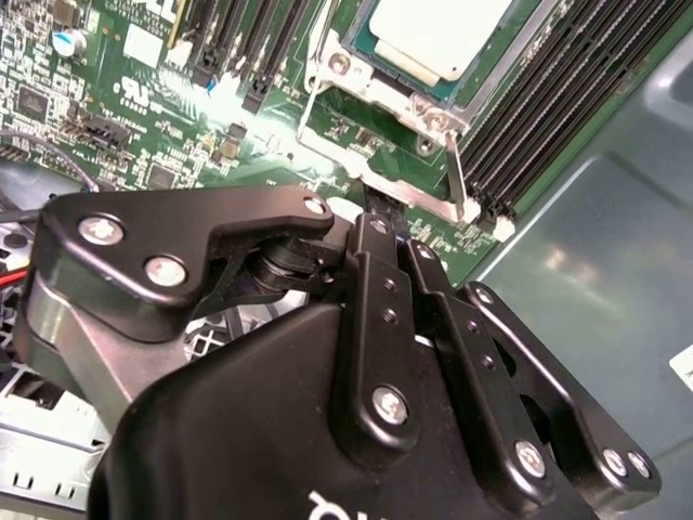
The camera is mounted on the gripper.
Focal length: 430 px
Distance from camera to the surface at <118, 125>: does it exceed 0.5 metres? Nope.
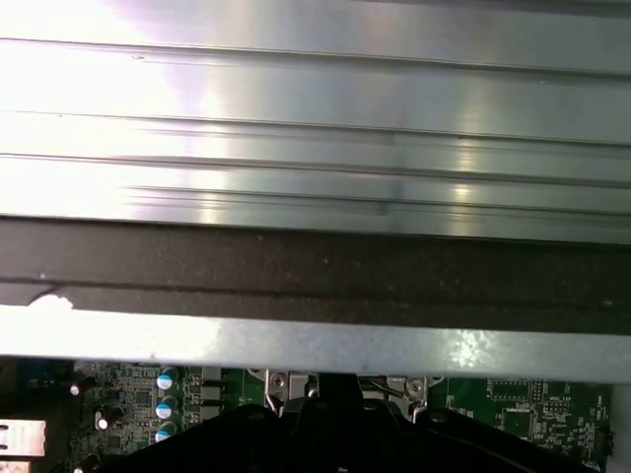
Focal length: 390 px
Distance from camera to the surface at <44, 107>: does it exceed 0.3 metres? Nope.
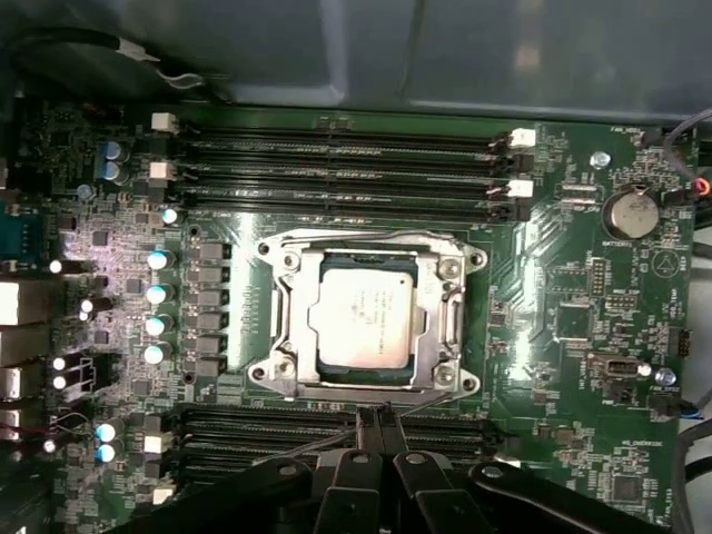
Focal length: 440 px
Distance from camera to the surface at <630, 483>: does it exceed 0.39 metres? Nope.
